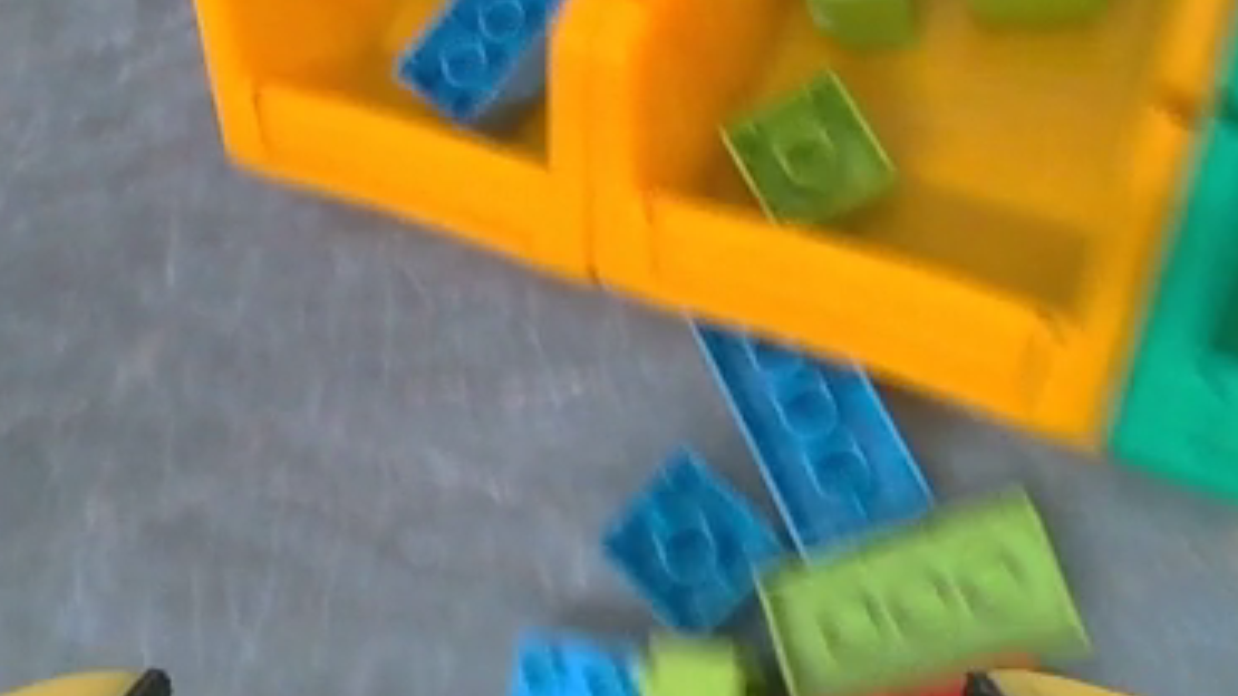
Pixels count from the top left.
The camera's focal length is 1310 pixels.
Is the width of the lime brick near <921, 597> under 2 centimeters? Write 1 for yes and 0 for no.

0

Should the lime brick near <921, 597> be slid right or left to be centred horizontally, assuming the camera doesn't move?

Left

